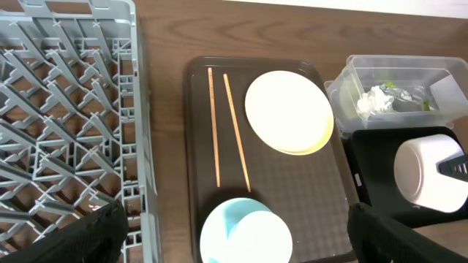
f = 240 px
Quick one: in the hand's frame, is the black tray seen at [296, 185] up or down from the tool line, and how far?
You'd move 0.202 m down.
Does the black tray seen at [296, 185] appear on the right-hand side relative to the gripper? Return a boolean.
true
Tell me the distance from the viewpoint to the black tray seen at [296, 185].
0.427 m, roughly.
